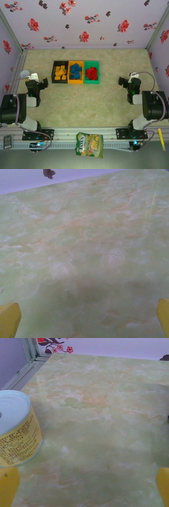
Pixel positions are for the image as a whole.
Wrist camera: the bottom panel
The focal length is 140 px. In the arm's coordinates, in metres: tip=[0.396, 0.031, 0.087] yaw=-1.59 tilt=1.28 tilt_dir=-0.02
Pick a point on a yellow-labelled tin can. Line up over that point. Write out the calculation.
Yellow-labelled tin can: pixel (5, 428)
Going straight down, the gripper lands at: (87, 497)
Offset right in the image ~ -0.081 m
Offset up in the image ~ 0.043 m
Image right, in the arm's axes = (cos(yaw), sin(yaw)) = (cos(-1.59), sin(-1.59)) = (-0.019, -1.000)
Image up, in the arm's axes = (-sin(yaw), cos(yaw)) = (1.000, -0.019)
Move = offset right * image right + offset up * image up = -0.081 * (-0.019, -1.000) + 0.043 * (1.000, -0.019) = (0.045, 0.080) m
Goal = tip + move = (0.396, 0.031) + (0.045, 0.080) = (0.441, 0.111) m
Length of the move = sqrt(0.045**2 + 0.080**2) = 0.092 m
Already lined up (within 0.02 m)? 0.092 >= 0.02, so no
